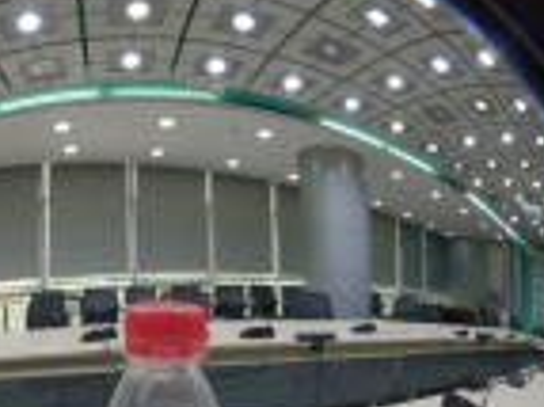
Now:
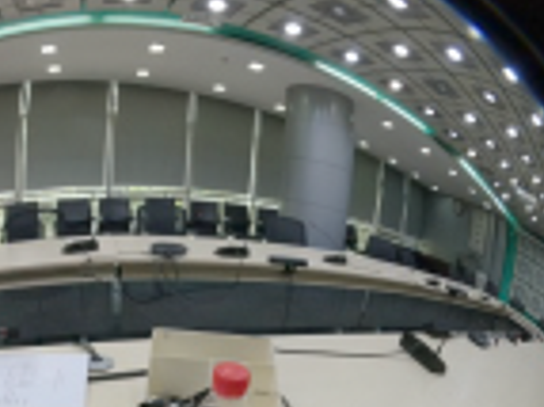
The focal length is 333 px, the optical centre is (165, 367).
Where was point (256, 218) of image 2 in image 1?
[282, 298]
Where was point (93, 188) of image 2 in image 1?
[119, 276]
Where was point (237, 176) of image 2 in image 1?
[260, 256]
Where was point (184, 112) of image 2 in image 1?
[202, 192]
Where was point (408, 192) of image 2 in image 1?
[426, 244]
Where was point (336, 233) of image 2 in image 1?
[362, 302]
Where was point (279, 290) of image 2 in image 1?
[309, 369]
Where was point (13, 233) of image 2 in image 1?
[35, 320]
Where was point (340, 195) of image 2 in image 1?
[361, 261]
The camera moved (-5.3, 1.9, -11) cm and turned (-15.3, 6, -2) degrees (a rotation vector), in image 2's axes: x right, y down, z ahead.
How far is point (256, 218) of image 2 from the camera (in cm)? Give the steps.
Match in image 1: (282, 298)
Lens distortion: too large to triangulate
Depth by eye ≈ 553.0 cm
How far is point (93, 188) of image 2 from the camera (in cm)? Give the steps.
Match in image 1: (119, 276)
Lens distortion: too large to triangulate
Depth by eye ≈ 442.7 cm
